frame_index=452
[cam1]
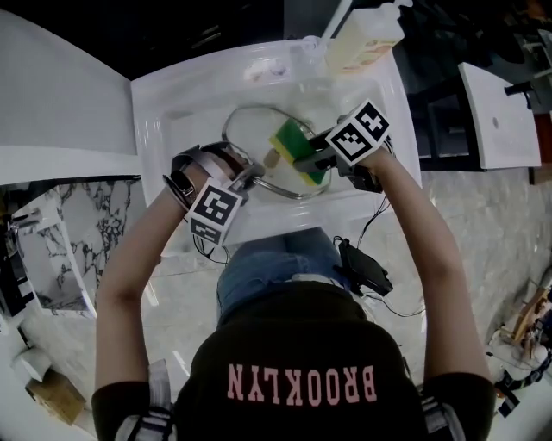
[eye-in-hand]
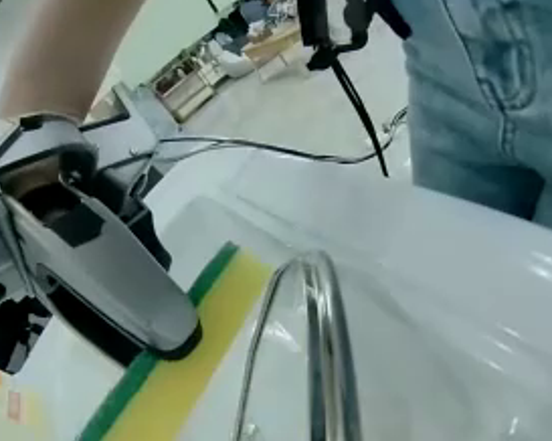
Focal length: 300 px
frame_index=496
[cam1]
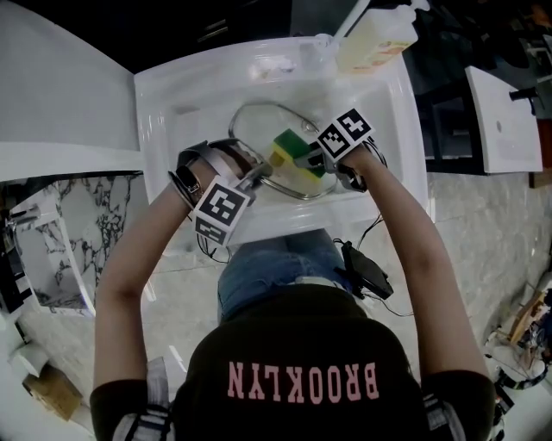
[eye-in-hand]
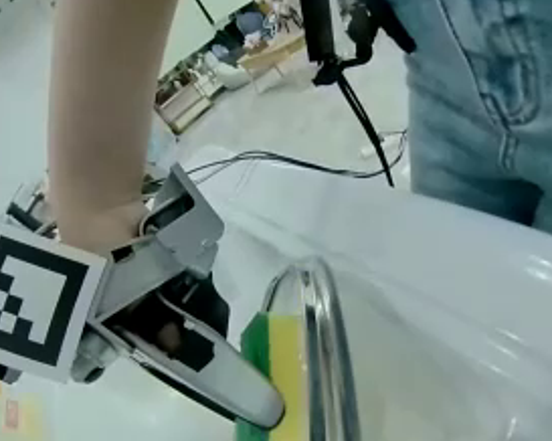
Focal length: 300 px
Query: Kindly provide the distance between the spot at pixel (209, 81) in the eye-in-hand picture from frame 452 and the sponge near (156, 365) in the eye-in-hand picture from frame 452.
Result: 437.0 cm
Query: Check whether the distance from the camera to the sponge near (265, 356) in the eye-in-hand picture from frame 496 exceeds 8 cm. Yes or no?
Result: Yes
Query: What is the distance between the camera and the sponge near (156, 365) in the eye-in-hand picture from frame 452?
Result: 10.9 cm
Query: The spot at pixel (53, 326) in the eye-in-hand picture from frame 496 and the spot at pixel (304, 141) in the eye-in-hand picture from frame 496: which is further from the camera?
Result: The spot at pixel (304, 141) in the eye-in-hand picture from frame 496
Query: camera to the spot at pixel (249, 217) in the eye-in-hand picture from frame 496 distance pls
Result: 27.9 cm
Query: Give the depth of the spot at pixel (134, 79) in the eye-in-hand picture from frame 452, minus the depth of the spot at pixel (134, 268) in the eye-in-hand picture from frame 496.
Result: 319.0 cm
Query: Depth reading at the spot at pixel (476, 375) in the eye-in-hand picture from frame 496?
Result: 11.2 cm
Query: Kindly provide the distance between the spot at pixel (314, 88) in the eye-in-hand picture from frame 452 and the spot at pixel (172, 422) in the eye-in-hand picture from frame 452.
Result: 273.6 cm
